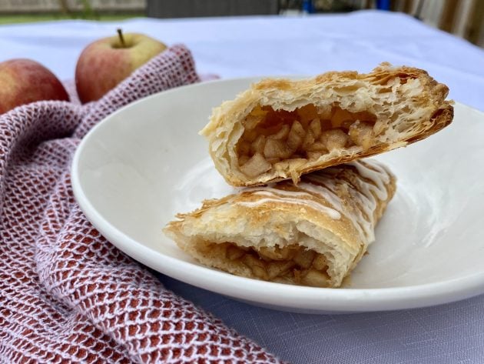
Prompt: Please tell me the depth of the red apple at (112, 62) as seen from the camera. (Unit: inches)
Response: 20.3in

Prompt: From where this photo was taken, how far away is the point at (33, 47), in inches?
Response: 26.7in

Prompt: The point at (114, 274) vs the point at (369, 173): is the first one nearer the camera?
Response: Yep

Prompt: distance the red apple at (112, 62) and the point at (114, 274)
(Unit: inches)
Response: 9.6in

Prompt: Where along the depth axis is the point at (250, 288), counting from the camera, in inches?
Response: 10.9in

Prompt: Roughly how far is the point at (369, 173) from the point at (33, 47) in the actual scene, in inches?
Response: 16.6in

